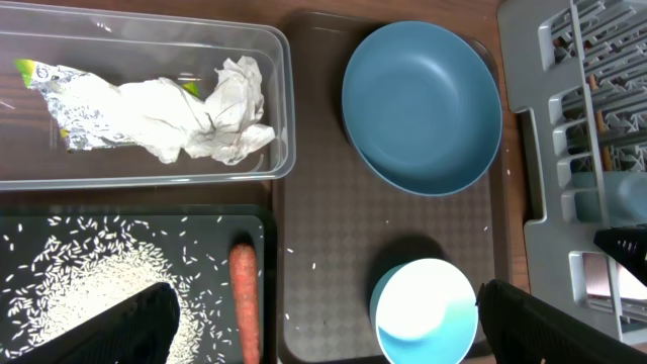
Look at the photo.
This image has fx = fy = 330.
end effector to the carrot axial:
0.186 m
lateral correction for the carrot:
left
